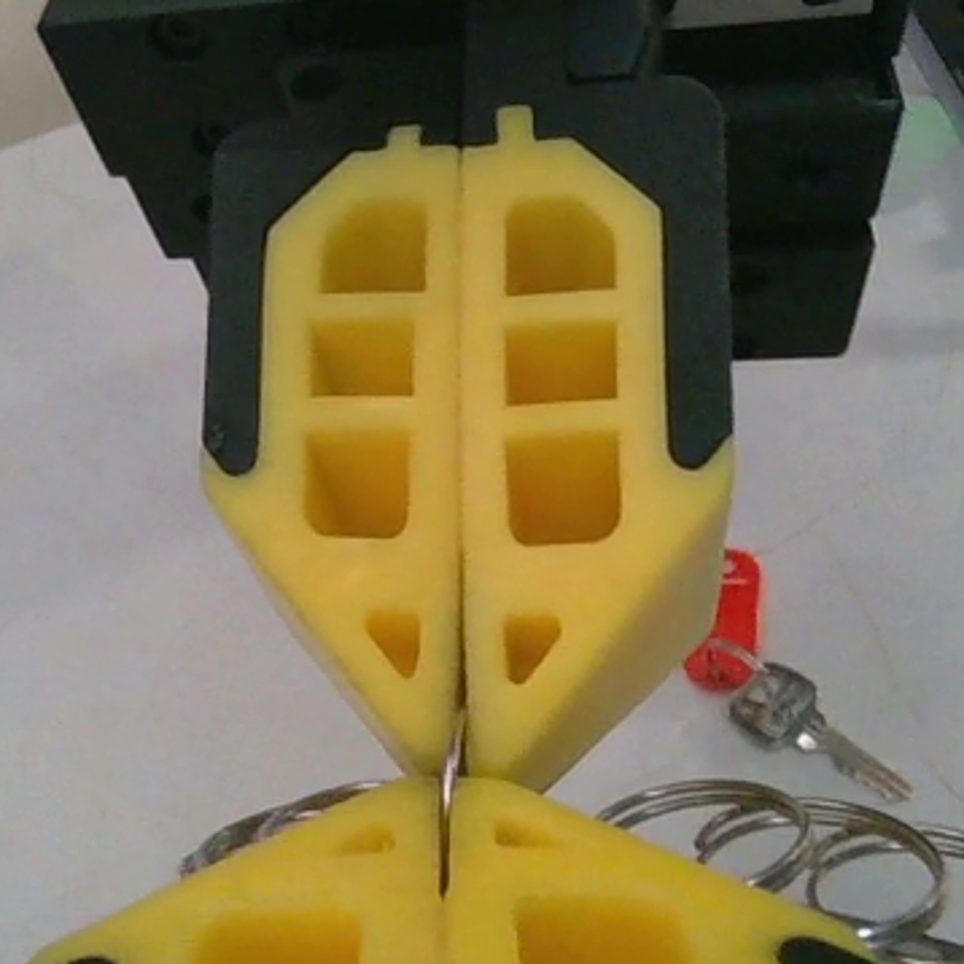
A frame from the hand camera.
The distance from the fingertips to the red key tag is 237 millimeters.
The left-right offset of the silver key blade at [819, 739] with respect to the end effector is 107 millimeters right.
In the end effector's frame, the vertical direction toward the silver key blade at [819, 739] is down.
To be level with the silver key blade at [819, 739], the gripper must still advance 162 millimeters.
